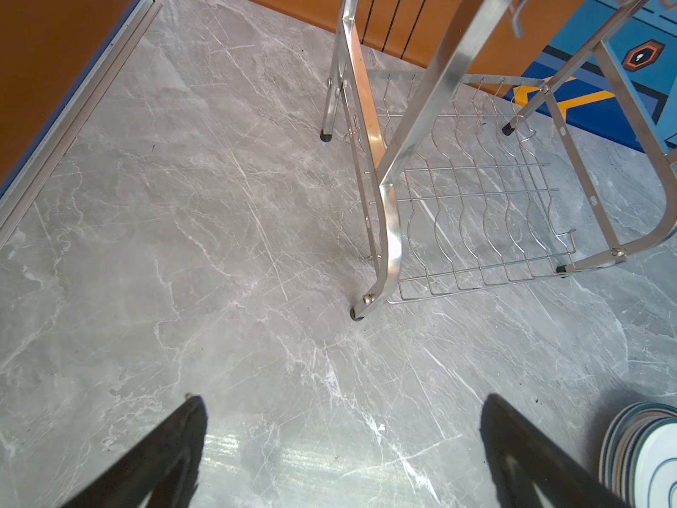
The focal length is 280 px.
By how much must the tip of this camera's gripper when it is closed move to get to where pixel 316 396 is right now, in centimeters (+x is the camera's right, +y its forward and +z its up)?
(-2.4, 19.6, -8.5)

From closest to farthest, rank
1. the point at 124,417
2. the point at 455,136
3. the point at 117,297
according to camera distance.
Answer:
the point at 124,417
the point at 117,297
the point at 455,136

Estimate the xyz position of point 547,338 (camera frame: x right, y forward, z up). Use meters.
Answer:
(0.270, 0.362, -0.102)

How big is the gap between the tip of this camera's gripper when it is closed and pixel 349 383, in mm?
219

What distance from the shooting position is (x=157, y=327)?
0.285m

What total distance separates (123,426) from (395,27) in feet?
1.959

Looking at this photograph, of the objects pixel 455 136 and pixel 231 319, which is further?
pixel 455 136

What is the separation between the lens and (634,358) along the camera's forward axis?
0.378 meters

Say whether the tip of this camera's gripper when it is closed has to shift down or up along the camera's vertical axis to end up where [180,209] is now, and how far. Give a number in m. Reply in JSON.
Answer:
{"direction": "up", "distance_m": 0.096}

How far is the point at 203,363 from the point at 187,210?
6.18 inches

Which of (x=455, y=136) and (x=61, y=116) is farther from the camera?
(x=455, y=136)

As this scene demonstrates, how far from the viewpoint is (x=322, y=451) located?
27.7 centimetres

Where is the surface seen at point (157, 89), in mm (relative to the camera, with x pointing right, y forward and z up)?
(-229, 364, 195)

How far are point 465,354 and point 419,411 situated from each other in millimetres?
84

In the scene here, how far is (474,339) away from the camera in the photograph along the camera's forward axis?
34.2 cm

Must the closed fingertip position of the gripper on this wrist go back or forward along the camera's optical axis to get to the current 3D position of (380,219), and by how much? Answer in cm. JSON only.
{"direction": "forward", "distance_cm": 11.0}

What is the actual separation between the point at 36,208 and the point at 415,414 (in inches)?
17.26

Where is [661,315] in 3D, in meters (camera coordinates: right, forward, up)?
(0.478, 0.410, -0.085)

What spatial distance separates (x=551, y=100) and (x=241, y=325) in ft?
1.586

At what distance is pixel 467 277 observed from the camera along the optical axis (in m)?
0.366

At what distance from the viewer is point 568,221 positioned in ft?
1.414

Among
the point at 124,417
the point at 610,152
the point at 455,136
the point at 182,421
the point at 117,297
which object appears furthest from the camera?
the point at 610,152

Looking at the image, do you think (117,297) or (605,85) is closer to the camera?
(117,297)

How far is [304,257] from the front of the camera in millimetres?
333

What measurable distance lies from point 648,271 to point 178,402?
26.05 inches

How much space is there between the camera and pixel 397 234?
0.651 ft

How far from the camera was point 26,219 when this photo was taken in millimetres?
292
